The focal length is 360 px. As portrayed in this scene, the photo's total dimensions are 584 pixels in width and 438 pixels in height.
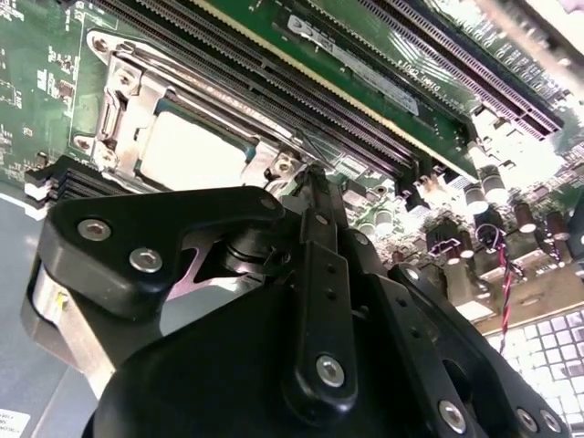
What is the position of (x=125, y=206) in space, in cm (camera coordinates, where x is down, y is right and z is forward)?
(-0.2, -3.9, 8.5)

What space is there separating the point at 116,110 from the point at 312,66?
9.3 cm

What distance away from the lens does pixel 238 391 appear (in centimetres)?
6.1

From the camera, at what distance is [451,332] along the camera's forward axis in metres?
0.102

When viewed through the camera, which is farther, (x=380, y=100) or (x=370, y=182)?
(x=370, y=182)

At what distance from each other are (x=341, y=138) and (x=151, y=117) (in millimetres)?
77

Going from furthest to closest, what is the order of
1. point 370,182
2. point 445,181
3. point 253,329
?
point 370,182, point 445,181, point 253,329

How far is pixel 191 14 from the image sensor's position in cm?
11.5

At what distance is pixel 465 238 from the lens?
176mm

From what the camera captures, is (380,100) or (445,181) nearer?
(380,100)

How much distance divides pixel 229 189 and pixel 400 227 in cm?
10.5

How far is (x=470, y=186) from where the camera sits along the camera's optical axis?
0.158 meters

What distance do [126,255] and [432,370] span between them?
67 mm

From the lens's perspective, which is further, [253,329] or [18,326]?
[18,326]

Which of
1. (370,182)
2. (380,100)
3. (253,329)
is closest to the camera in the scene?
(253,329)

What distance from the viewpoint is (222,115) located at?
5.67 inches

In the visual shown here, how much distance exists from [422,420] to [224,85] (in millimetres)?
121

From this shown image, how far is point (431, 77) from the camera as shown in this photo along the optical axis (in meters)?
0.124

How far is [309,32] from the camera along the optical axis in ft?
0.339

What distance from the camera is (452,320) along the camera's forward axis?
0.105 metres

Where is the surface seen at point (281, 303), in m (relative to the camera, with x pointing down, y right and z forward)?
(0.020, -0.002, 0.084)

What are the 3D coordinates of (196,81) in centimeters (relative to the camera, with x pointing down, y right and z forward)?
(-5.0, -3.5, 13.5)

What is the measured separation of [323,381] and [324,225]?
6.2cm
